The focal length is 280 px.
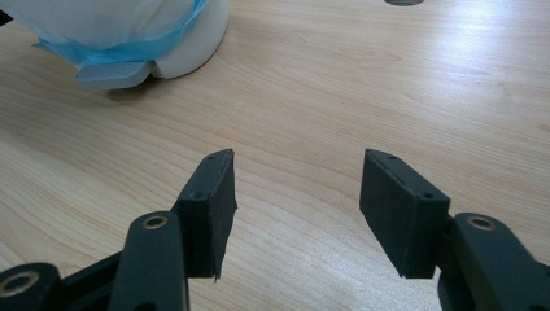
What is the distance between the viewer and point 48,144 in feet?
0.815

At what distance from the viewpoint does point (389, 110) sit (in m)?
0.228

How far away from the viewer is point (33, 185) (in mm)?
220

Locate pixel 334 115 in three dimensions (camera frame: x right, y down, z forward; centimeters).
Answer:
(4.9, -3.2, 23.1)

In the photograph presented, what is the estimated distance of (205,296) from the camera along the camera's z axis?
6.13 inches

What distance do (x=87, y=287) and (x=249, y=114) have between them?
194mm

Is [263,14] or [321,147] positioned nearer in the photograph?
[321,147]

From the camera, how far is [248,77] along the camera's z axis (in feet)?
0.911

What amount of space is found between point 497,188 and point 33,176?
0.339m

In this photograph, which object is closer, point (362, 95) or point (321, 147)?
point (321, 147)

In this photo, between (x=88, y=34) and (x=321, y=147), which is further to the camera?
(x=88, y=34)

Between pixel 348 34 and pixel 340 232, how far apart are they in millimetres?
226

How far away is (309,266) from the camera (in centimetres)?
16.0

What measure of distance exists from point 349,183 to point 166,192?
129 millimetres

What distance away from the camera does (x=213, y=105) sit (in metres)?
0.257

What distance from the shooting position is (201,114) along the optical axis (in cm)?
25.0

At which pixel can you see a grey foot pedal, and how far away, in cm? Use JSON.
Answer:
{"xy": [112, 73], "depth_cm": 25.2}

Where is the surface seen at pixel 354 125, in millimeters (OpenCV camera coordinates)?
(63, -24, 222)
